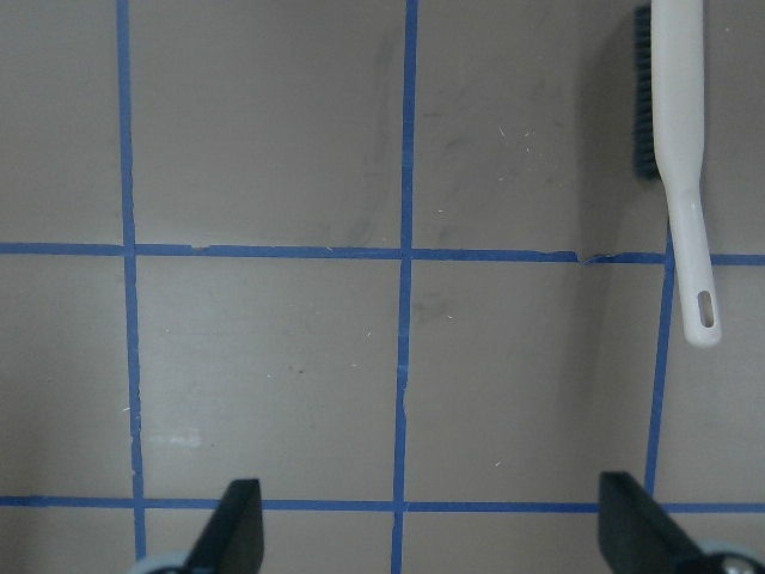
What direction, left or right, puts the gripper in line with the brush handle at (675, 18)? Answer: In the photo, the brush handle at (675, 18) is found to the right of the gripper.
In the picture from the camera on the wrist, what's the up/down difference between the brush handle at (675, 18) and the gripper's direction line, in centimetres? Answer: Looking through the wrist camera, the vertical separation between the gripper's forward line and the brush handle at (675, 18) is 23.5 centimetres up.
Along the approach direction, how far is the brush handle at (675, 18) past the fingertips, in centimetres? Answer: Along the gripper's pointing direction, the brush handle at (675, 18) lies ahead of the fingertips by 28.8 centimetres.
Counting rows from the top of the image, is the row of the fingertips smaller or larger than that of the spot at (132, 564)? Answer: The row number is smaller for the fingertips.
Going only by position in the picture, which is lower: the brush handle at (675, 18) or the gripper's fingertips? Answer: In the picture, the gripper's fingertips appear lower than the brush handle at (675, 18).
